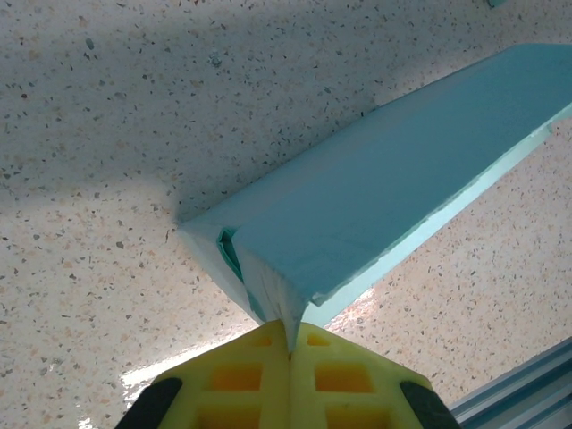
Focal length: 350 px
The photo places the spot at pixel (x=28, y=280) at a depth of 17.3 cm.
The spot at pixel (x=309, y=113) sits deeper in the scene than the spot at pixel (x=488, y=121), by 10.1 cm.
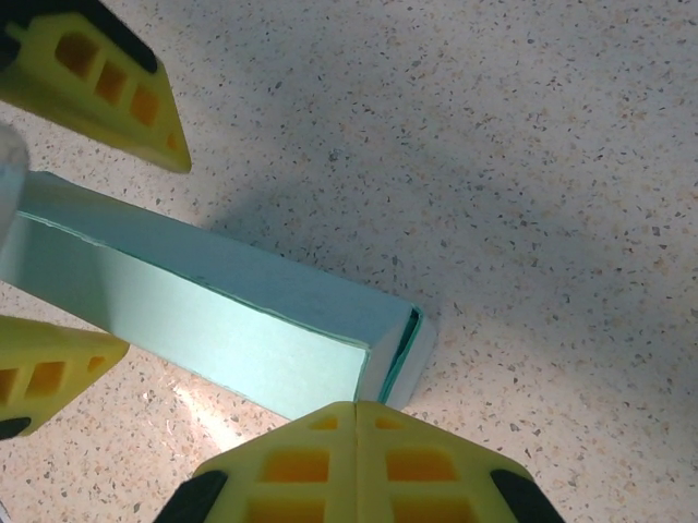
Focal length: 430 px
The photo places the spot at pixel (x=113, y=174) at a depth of 28.1 cm.
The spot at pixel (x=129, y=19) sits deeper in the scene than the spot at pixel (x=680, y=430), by 13.0 cm.
